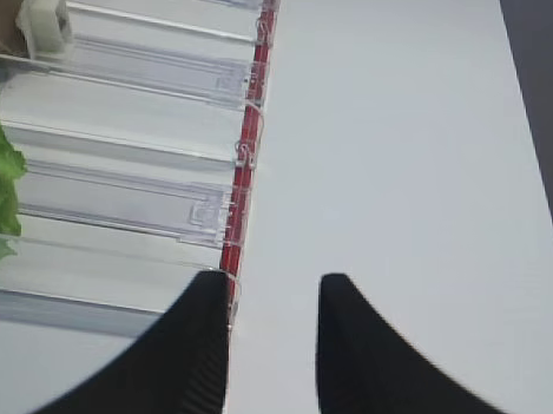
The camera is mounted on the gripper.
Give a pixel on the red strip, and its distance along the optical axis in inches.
<254, 105>, 15.1 in
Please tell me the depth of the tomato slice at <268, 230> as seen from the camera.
not found
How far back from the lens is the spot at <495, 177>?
15.3 in
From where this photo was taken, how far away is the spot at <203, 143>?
14.3 in
